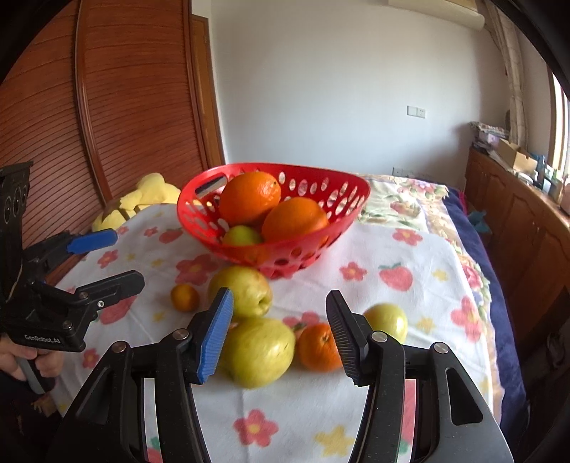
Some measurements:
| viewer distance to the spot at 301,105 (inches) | 68 |
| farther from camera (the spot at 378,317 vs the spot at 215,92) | spot at 215,92 |
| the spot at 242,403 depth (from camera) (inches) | 6 |
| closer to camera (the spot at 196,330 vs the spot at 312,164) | spot at 196,330 |
